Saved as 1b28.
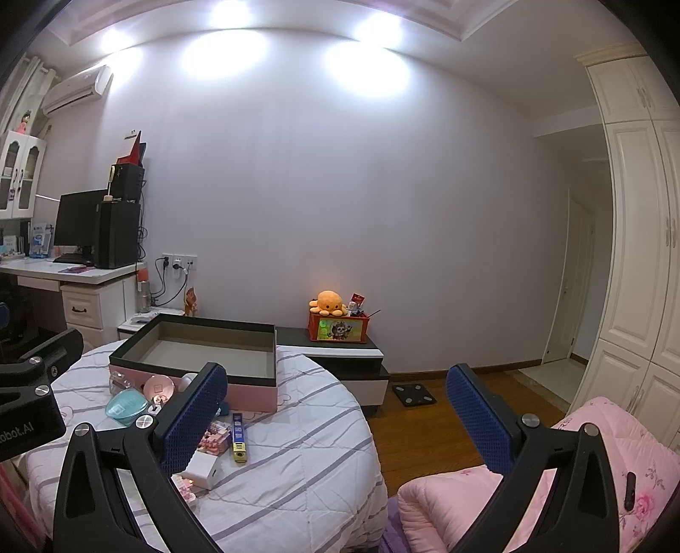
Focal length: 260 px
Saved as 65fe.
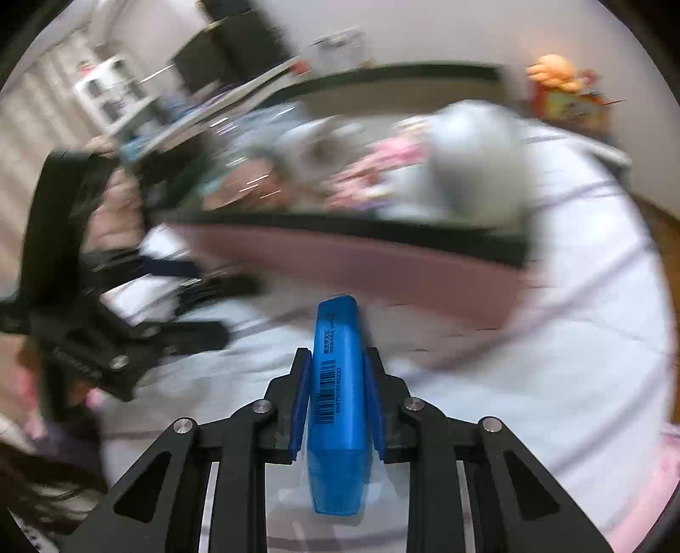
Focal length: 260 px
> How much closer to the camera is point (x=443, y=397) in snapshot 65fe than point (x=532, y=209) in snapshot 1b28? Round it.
1.8 meters.
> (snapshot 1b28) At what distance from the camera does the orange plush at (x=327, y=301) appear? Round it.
About 1.4 meters.
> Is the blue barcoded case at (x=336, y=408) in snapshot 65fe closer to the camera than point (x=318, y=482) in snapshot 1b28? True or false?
True.
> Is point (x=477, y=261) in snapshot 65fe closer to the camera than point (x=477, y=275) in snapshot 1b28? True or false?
True.
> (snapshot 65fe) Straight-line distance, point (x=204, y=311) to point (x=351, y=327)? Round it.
About 0.1 meters.
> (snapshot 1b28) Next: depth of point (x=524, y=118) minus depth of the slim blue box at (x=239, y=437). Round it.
About 1.4 meters.
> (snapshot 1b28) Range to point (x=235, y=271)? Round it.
About 1.5 meters.
